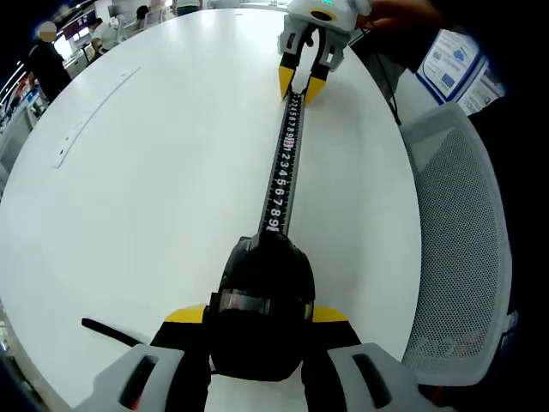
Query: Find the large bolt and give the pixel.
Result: not in frame
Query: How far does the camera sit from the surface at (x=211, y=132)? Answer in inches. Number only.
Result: 7.6
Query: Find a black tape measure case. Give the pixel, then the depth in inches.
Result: (x=262, y=300), 2.7 in
